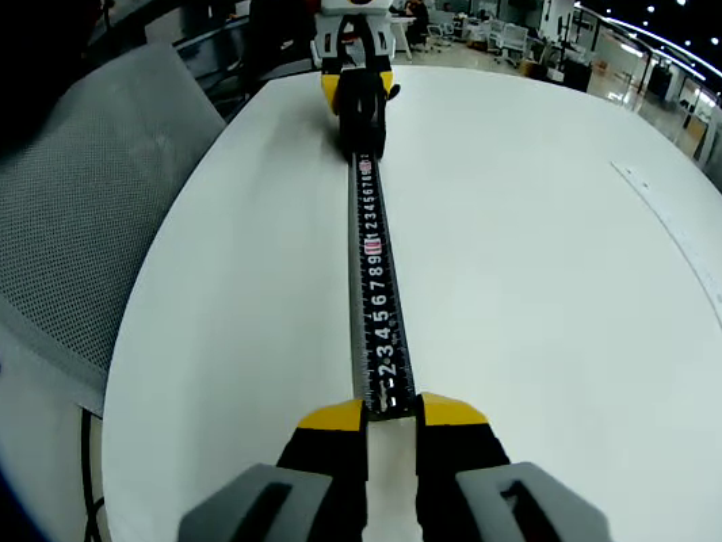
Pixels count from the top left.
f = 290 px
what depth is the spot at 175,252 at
Roughly 219 millimetres.
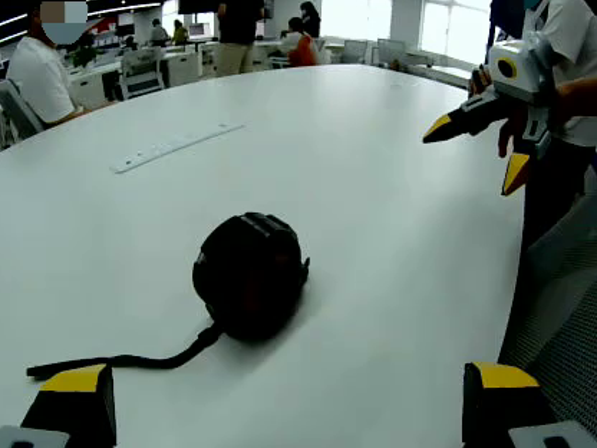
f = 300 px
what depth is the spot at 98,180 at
Roughly 436 millimetres.
